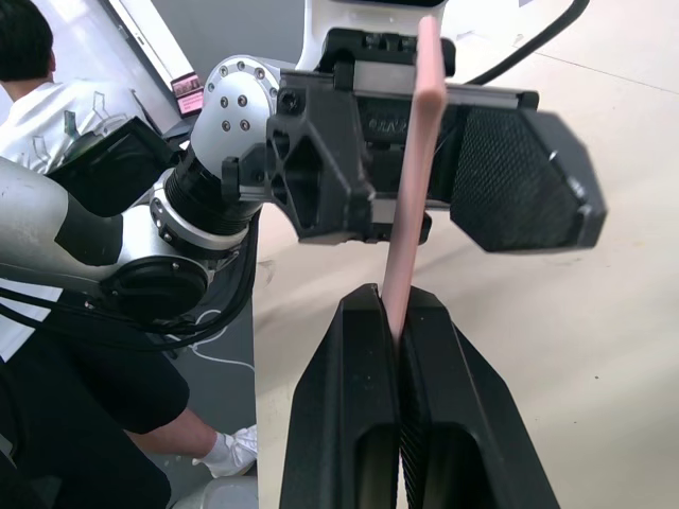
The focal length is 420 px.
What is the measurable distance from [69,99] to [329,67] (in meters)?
1.263

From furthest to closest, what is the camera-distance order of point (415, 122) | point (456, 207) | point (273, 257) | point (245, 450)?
point (245, 450)
point (273, 257)
point (456, 207)
point (415, 122)

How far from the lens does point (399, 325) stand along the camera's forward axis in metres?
0.073

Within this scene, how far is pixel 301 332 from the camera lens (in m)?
0.320

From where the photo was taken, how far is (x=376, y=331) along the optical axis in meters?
0.069

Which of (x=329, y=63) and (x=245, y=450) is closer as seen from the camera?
(x=329, y=63)

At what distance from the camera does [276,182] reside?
0.111m

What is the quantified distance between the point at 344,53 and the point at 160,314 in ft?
0.780

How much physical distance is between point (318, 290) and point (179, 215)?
129 millimetres

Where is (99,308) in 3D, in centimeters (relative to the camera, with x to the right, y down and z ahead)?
(-16.4, 3.8, 28.3)

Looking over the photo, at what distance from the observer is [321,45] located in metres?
0.132

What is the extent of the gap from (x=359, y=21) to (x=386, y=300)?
0.363 ft

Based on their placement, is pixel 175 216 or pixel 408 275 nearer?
pixel 408 275

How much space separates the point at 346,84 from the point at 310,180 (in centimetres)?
3.0

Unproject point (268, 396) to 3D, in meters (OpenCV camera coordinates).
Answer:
(-0.049, 0.100, 0.289)

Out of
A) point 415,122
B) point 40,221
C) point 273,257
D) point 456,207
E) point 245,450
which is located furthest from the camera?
point 245,450

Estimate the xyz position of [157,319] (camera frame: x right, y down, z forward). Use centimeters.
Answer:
(-13.0, 4.8, 29.8)

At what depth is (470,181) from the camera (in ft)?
0.310

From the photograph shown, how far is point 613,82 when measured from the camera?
15.21 inches

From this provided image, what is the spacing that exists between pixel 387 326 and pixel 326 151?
3.7 centimetres

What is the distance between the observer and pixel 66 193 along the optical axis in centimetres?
25.4

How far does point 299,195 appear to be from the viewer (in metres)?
0.102

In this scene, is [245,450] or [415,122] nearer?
[415,122]
